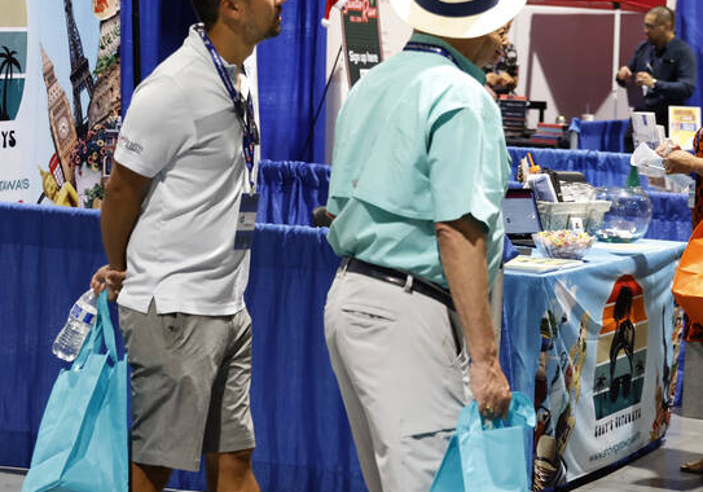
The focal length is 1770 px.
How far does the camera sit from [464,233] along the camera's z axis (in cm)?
297

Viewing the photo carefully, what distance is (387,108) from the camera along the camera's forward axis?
3072 mm

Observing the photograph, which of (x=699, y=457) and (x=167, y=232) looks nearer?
(x=167, y=232)

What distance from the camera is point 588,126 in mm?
11542

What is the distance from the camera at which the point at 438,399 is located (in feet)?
10.1

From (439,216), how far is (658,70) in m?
8.32

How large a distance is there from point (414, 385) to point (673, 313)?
3225mm

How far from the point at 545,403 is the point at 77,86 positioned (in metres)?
2.60

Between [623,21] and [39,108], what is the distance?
10039 millimetres

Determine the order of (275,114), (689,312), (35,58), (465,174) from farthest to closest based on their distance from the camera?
(275,114), (35,58), (689,312), (465,174)

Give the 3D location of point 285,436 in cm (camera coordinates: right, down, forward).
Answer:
(-18, 53, 494)

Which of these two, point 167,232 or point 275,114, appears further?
point 275,114

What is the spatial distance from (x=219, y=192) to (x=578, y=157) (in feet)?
18.7

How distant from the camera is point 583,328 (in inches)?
208

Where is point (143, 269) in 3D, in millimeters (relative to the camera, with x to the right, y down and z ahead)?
(-414, 48, 3518)

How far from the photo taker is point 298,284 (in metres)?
4.88

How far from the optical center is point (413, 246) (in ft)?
10.0

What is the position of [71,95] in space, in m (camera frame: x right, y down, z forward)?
(-1.07, -0.58, 6.78)

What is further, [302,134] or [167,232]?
[302,134]

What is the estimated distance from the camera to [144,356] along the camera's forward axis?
3.52 metres

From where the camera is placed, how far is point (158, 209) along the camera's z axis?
349 cm

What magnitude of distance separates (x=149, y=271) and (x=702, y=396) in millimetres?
2783

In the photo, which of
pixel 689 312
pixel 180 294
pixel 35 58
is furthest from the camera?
pixel 35 58
